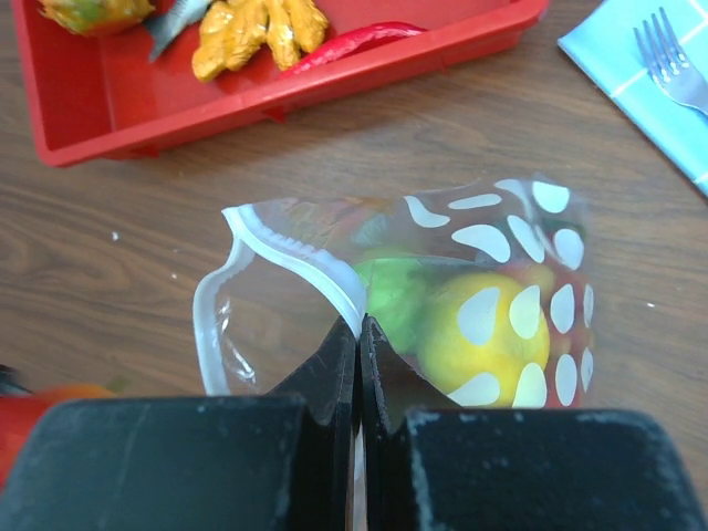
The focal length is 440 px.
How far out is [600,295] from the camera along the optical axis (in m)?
0.329

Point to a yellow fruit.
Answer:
[487,337]

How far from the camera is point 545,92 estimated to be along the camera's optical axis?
0.330 meters

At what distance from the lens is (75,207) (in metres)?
0.486

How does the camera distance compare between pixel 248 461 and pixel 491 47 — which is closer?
pixel 248 461

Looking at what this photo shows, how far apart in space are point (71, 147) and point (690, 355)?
52.8 centimetres

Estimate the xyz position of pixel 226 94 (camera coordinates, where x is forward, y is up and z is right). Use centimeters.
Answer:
(41.2, 16.9, -13.0)

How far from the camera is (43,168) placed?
1.634 ft

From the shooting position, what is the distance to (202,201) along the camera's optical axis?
0.433m

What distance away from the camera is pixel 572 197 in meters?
0.330

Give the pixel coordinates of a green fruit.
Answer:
(393, 293)

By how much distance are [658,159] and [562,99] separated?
82 millimetres

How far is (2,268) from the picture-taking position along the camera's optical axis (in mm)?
531

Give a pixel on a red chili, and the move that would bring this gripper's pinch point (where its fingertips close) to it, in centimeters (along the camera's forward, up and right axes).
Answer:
[354, 42], offset (19.0, 19.8, -0.5)

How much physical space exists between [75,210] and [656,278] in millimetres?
571

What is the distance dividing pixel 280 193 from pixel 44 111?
225mm

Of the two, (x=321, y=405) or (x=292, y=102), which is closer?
(x=321, y=405)

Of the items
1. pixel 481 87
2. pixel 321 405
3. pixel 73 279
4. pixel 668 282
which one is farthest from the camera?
pixel 73 279

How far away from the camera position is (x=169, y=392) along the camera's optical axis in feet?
1.517

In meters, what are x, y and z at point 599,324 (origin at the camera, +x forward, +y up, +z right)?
(0.330, -0.040, 0.180)
